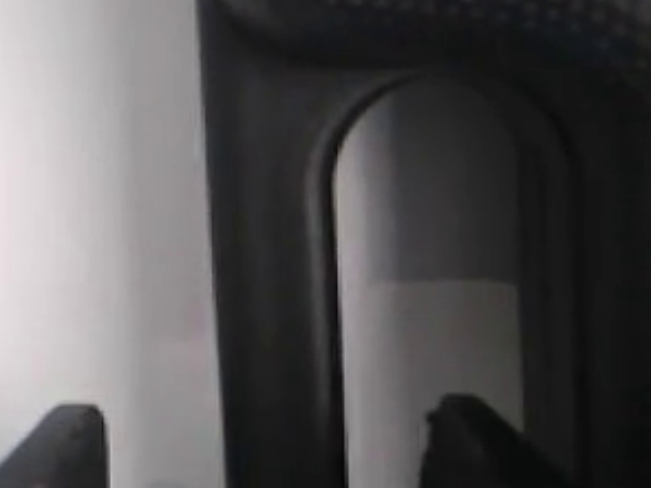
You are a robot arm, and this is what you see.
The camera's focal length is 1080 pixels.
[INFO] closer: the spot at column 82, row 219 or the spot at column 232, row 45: the spot at column 232, row 45
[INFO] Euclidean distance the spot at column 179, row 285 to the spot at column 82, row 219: 1.6 cm
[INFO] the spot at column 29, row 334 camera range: 14.9 cm
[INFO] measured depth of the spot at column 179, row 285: 14.9 cm
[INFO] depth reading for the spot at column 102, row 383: 15.0 cm
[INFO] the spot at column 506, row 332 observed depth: 15.4 cm
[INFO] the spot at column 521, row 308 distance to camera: 14.9 cm
